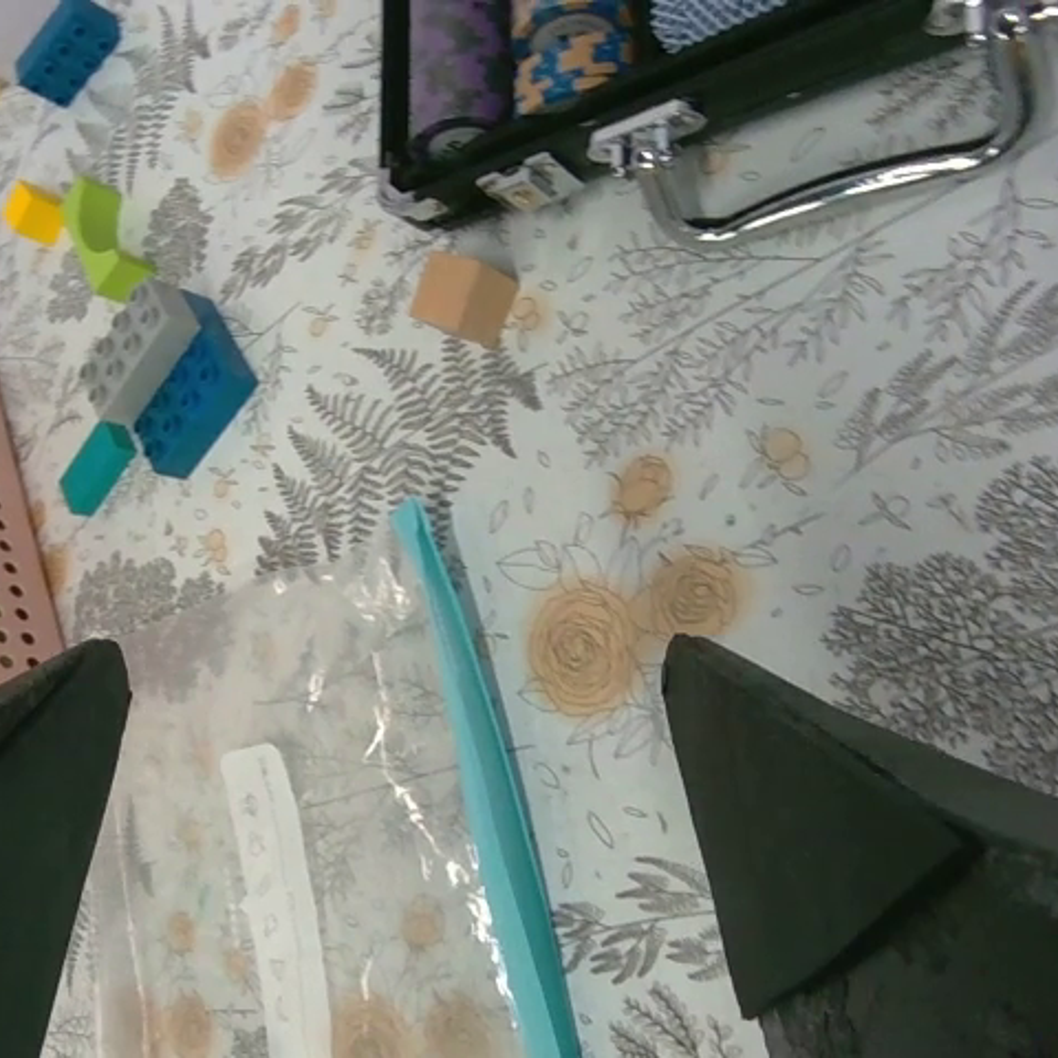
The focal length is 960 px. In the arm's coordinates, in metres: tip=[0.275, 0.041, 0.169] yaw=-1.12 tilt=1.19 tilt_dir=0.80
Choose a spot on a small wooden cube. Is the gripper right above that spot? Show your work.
Small wooden cube: at (463, 292)
Where the gripper would land: (775, 682)
Error right in the image ≈ -0.087 m
Error up in the image ≈ 0.137 m
Image right, in the arm's axes = (cos(yaw), sin(yaw)) = (cos(-1.12), sin(-1.12)) = (0.436, -0.900)
Image up, in the arm's axes = (-sin(yaw), cos(yaw)) = (0.900, 0.436)
Move = error right · image right + error up · image up = -0.087 · (0.436, -0.900) + 0.137 · (0.900, 0.436) = (0.085, 0.138) m
Target = tip + move = (0.275, 0.041) + (0.085, 0.138) = (0.360, 0.179) m
Length of the move = √(0.085² + 0.138²) = 0.162 m
Lined up (within 0.02 m)? 0.162 ≥ 0.02, so no
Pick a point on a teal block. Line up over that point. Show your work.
Teal block: at (106, 450)
Where the gripper would land: (775, 682)
Error right in the image ≈ -0.322 m
Error up in the image ≈ 0.126 m
Image right, in the arm's axes = (cos(yaw), sin(yaw)) = (cos(-1.12), sin(-1.12)) = (0.436, -0.900)
Image up, in the arm's axes = (-sin(yaw), cos(yaw)) = (0.900, 0.436)
Move = error right · image right + error up · image up = -0.322 · (0.436, -0.900) + 0.126 · (0.900, 0.436) = (-0.027, 0.345) m
Target = tip + move = (0.275, 0.041) + (-0.027, 0.345) = (0.248, 0.386) m
Length of the move = √((-0.027)² + 0.345²) = 0.346 m
Lined up already (within 0.02 m)? 0.346 ≥ 0.02, so no
